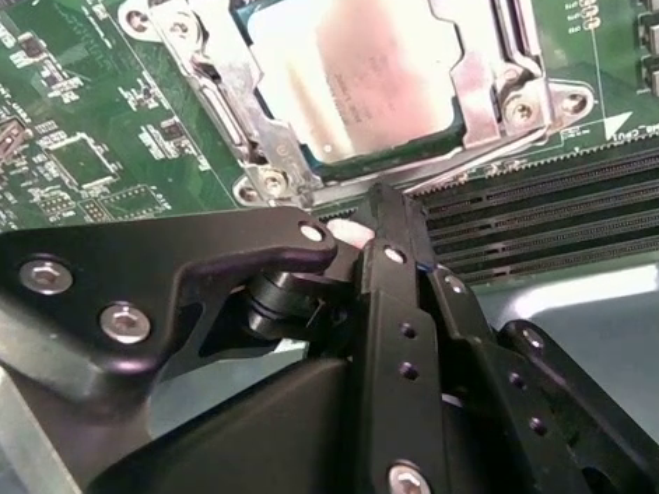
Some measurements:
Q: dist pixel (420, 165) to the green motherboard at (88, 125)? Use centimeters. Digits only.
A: 9.7
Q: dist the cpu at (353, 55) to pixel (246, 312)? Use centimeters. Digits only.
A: 6.5
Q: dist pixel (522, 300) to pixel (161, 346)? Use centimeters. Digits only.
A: 14.1
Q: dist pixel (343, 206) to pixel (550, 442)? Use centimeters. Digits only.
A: 10.0
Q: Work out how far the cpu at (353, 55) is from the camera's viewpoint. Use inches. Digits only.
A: 5.1
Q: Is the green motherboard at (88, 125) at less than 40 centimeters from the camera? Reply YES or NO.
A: YES
